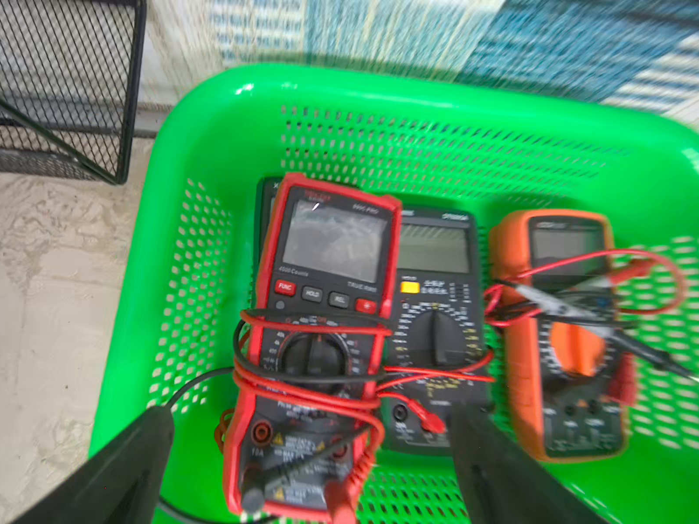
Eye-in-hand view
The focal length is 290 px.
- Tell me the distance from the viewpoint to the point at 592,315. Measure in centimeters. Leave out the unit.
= 21.1
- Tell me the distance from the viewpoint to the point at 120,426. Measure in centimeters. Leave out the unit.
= 11.9
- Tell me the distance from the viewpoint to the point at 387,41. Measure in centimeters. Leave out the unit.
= 20.5
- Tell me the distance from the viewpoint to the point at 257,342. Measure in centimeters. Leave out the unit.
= 14.2
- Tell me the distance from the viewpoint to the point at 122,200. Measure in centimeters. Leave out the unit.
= 22.2
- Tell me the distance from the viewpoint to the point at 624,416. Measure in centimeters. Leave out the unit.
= 23.2
